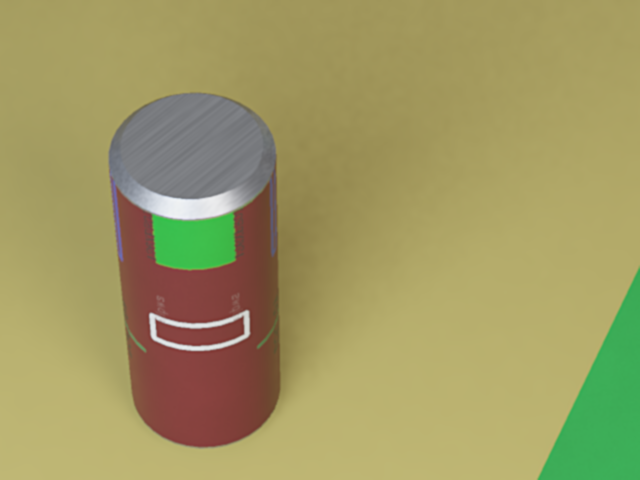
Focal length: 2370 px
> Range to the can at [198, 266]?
Maybe 74.9 cm.
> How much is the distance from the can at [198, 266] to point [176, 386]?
Around 6.7 cm.
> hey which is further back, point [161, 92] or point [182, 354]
My answer is point [161, 92].
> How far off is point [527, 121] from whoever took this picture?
It's 93.2 cm away.
